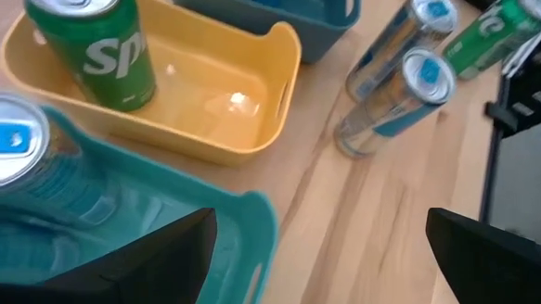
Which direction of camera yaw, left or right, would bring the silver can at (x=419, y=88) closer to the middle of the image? Right
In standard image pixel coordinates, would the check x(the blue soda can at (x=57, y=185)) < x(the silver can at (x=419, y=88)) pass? Yes
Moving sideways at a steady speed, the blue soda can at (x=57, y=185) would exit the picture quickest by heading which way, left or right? Left
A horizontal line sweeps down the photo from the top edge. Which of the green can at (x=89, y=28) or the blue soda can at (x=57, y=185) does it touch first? The green can
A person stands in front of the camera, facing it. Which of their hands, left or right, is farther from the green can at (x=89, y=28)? Left
